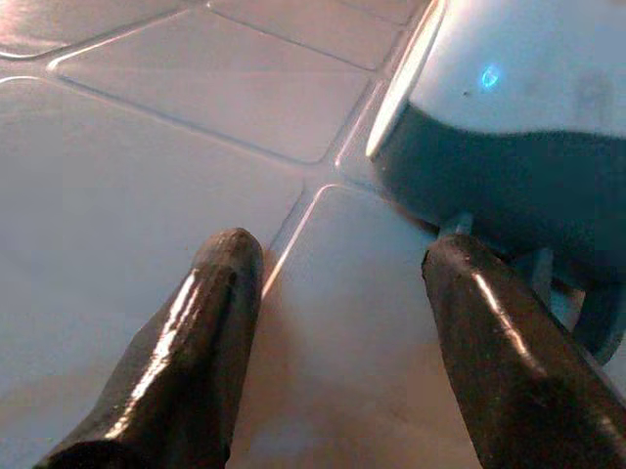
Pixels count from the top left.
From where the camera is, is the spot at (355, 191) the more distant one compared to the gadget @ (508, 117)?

Yep

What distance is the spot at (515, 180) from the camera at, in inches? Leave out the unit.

3

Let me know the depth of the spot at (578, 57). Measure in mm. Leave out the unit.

81

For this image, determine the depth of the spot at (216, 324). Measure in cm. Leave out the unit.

7

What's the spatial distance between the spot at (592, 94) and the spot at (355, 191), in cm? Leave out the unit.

7

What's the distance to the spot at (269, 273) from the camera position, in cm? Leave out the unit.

11

